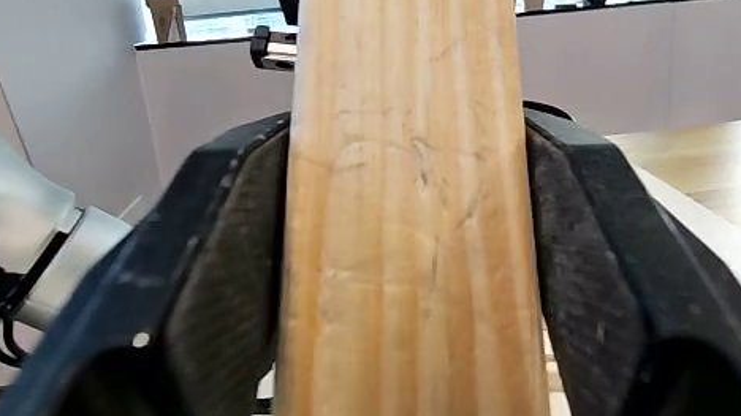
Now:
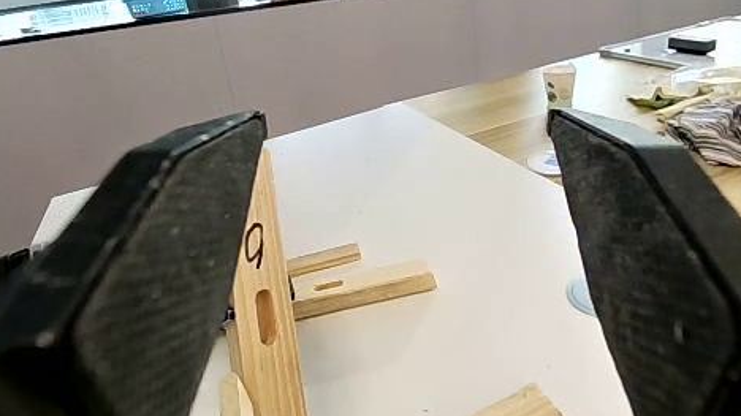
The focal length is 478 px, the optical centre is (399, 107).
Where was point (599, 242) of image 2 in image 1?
on the gripper
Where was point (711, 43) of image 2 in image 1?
out of view
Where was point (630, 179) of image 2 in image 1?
on the gripper
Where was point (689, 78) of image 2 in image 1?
out of view
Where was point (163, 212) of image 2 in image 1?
on the gripper
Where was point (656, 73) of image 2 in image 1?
out of view
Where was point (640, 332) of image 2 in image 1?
on the gripper
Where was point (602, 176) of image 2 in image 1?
on the gripper
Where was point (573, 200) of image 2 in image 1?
on the gripper
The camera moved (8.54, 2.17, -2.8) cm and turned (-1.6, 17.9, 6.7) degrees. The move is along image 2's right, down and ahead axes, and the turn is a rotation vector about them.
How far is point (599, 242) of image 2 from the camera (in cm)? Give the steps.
Same point in image 1: it moves with the camera, so can't triangulate
Estimated depth ≈ 8.0 cm
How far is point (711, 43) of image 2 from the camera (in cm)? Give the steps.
Same point in image 1: out of view, so can't triangulate
Estimated depth ≈ 126.3 cm
